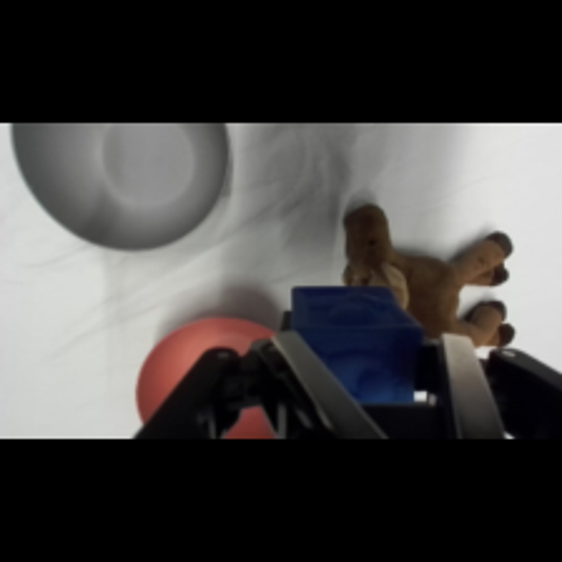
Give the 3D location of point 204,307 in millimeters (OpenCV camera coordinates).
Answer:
(-89, 26, 350)

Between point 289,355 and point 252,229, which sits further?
point 252,229

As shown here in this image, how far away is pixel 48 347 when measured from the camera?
348 mm

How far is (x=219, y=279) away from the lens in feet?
1.13

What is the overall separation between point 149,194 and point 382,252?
0.25 m

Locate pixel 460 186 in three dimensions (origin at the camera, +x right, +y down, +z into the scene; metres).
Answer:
(0.199, -0.110, 0.339)

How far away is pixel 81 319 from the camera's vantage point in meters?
0.34

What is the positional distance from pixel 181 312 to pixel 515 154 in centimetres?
41.3

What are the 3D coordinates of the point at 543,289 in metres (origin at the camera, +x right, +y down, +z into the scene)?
(0.320, 0.006, 0.371)

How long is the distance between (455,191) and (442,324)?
15.0 centimetres

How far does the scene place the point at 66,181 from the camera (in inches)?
11.24

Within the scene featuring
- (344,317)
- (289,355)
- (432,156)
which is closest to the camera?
(289,355)

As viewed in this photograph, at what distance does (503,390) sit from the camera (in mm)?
105

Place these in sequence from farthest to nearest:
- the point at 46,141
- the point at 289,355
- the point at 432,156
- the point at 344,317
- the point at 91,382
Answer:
the point at 91,382 → the point at 432,156 → the point at 46,141 → the point at 344,317 → the point at 289,355

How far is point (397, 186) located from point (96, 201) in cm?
31.6

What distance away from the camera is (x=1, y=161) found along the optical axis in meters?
0.30

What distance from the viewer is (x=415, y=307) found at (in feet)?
1.06

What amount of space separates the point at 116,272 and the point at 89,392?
0.15 metres

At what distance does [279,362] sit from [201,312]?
0.27 metres

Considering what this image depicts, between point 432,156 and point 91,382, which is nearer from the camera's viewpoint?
point 432,156

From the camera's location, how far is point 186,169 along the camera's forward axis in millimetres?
315

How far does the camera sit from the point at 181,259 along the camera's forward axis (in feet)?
1.10

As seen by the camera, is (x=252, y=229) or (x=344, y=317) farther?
(x=252, y=229)
